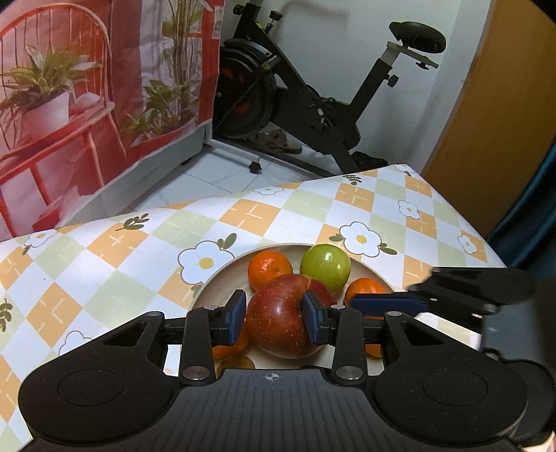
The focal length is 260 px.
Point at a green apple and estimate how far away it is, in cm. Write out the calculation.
Location: (325, 263)
Edge pixels: (306, 252), (348, 278)
Apparent size = sqrt((348 - 306)^2 + (278 - 252)^2) = 49 px
Real size: about 4.3 cm
Depth = focal length * real size / apparent size = 260 * 4.3 / 49 = 22.8 cm
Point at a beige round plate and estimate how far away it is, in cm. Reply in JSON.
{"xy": [230, 278], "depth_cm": 22.3}
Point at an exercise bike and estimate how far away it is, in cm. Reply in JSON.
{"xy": [250, 101], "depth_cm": 106.0}
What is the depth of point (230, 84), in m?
1.02
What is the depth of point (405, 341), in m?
0.07
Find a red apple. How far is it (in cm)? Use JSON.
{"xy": [275, 324], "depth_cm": 16.0}
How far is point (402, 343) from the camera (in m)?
0.07
